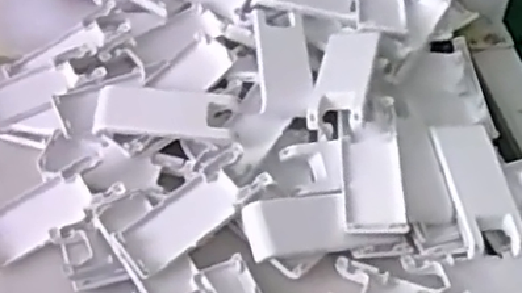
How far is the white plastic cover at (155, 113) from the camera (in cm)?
55.8
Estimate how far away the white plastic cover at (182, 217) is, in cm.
52.0
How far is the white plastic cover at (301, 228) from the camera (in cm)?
50.8
